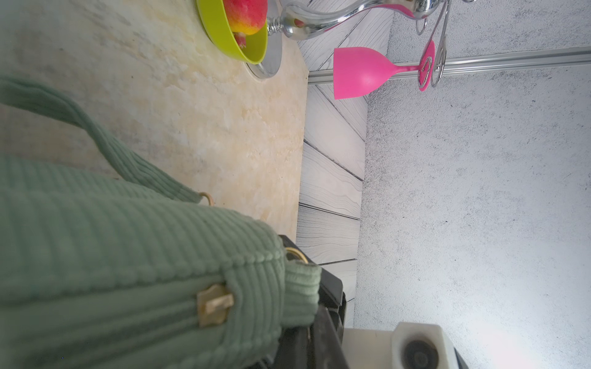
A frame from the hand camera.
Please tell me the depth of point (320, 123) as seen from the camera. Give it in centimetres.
73.1cm.
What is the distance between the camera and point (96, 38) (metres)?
0.161m.
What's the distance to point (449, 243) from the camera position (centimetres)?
64.2cm.
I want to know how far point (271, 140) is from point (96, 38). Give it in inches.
12.7in.
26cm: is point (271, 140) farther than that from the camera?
Yep.
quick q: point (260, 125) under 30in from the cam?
Yep.
